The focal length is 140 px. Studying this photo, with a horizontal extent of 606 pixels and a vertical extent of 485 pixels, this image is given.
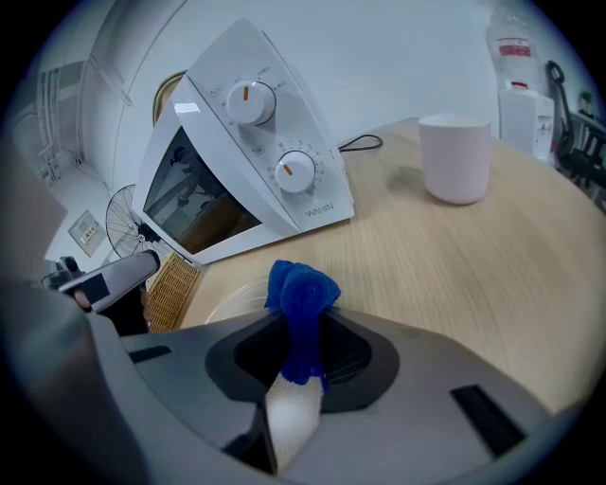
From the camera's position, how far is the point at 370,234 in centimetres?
16.8

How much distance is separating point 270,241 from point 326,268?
0.108 m

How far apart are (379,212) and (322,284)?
0.471 ft

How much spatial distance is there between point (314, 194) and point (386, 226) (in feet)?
0.318

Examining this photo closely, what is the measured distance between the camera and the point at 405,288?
108 mm

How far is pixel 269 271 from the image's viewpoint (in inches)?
8.39

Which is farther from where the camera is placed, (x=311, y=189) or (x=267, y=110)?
(x=311, y=189)

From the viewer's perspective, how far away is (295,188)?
0.139 m

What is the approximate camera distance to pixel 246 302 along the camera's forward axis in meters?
0.190

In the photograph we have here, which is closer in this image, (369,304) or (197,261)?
(369,304)

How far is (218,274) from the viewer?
0.970 ft

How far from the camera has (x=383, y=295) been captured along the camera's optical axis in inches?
4.52

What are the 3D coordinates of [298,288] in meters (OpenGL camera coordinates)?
(-0.004, -0.035, -0.097)

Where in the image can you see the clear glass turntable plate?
(228, 299)

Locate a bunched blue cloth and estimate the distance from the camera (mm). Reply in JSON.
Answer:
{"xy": [304, 296], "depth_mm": 96}

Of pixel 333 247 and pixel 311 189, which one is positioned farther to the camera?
pixel 333 247

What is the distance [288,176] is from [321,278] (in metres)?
0.097

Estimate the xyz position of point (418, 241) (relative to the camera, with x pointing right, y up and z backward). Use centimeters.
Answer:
(12.1, -0.3, -13.0)

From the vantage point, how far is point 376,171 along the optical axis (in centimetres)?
25.9
